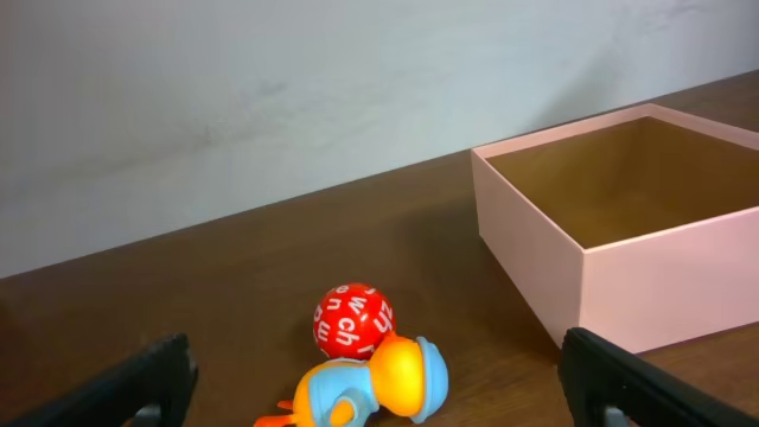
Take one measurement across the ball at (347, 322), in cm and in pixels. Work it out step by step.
Physical size ≈ 6.3 cm
Opposite edges: (313, 322), (394, 322)
Apparent size = 394 - 313 = 81 px
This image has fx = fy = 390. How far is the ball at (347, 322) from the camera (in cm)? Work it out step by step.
Distance = focal length × physical size / apparent size = 390 × 6.3 / 81 = 30.3 cm
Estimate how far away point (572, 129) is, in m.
0.38
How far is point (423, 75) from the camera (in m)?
0.59
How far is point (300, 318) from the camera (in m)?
0.38
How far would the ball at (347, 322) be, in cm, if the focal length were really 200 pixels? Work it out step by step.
Distance = focal length × physical size / apparent size = 200 × 6.3 / 81 = 15.6 cm
